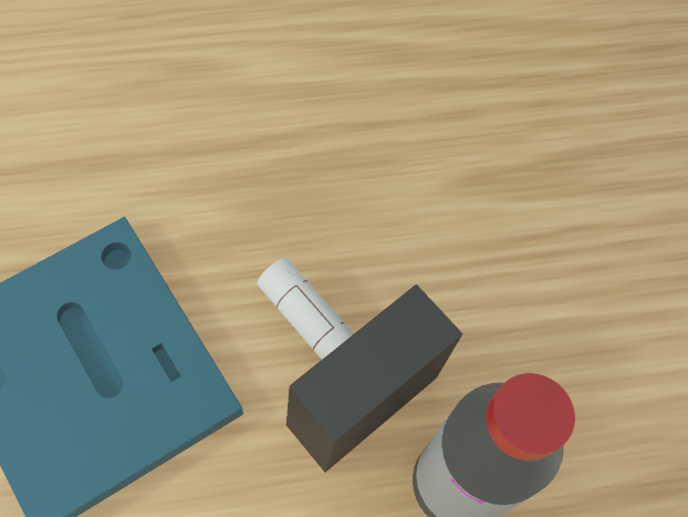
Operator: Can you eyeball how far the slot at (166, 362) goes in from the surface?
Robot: About 0.009 m
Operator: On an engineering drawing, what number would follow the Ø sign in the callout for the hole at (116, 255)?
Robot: About 0.016 m
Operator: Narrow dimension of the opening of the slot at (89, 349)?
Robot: About 0.014 m
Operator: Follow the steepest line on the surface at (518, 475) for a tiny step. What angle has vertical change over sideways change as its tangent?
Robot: About 70 degrees
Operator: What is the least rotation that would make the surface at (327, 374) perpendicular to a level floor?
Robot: About 90 degrees
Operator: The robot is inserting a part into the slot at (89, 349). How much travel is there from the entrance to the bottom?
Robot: About 0.009 m
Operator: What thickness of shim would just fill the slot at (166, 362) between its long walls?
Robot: About 0.006 m
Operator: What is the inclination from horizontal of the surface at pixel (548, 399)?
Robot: About 0 degrees
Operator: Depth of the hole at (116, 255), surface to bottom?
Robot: About 0.010 m
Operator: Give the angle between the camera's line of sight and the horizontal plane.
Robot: About 67 degrees
